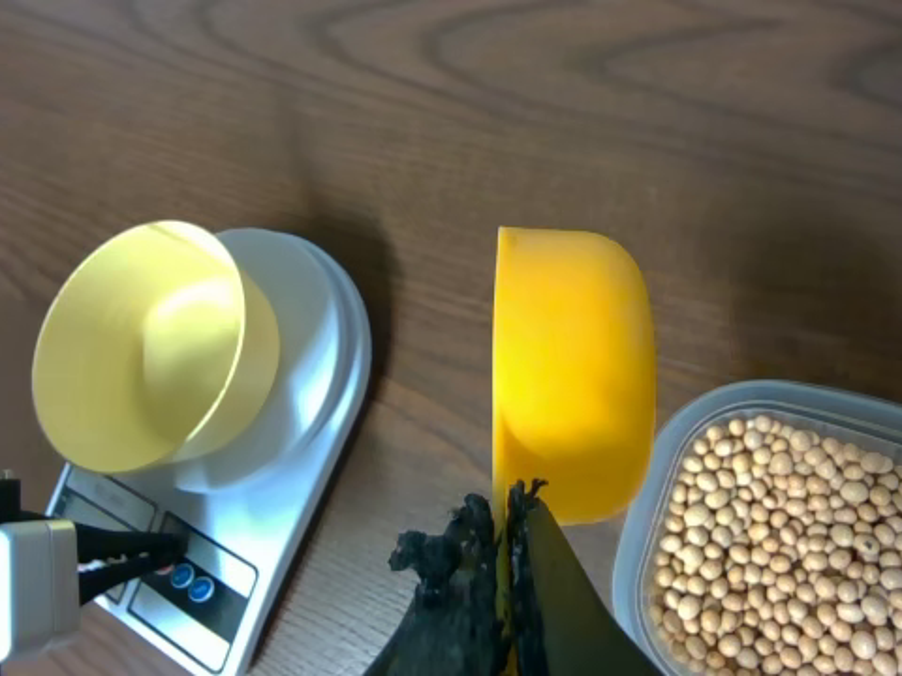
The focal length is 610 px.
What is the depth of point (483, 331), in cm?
32.0
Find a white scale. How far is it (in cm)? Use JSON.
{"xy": [235, 498], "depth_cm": 30.6}
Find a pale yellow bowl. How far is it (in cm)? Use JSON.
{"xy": [156, 355], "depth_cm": 32.4}
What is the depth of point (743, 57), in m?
0.325
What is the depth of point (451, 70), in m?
0.376
